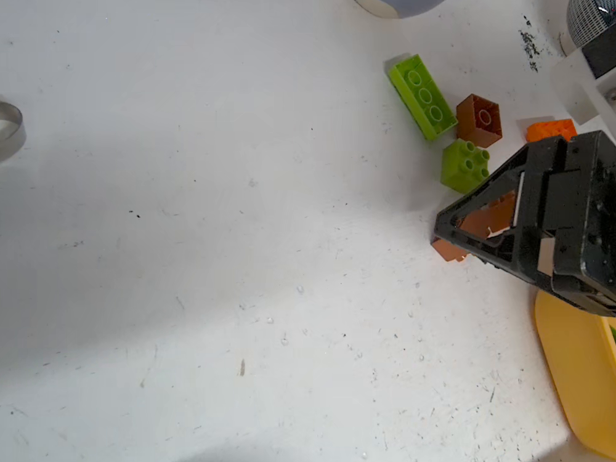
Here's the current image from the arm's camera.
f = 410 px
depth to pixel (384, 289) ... 28 centimetres
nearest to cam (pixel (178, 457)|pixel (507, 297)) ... pixel (178, 457)
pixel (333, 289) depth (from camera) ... 27 centimetres
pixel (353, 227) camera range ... 29 centimetres
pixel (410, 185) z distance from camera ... 32 centimetres
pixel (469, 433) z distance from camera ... 28 centimetres
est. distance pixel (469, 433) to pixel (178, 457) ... 19 centimetres
